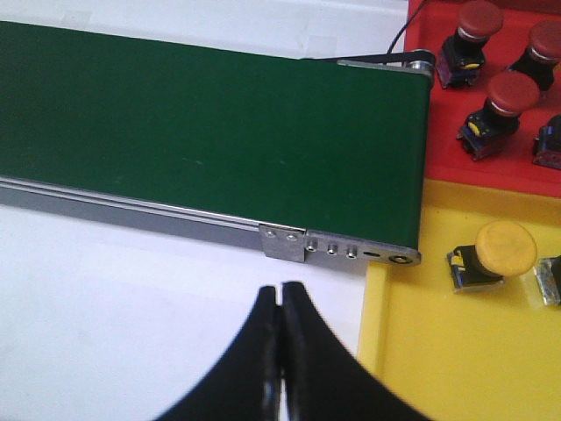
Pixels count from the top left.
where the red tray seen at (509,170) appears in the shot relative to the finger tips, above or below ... above
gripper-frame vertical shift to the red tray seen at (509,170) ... 4.0 centimeters down
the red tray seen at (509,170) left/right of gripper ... right
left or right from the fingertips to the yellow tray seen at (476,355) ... right
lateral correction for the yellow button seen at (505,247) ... right
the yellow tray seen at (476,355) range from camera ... 32.7 centimeters
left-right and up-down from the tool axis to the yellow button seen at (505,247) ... 14.4 centimeters right, 5.7 centimeters down
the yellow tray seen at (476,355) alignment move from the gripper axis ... 14.5 centimeters right, 15.3 centimeters down
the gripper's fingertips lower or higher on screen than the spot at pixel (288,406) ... higher
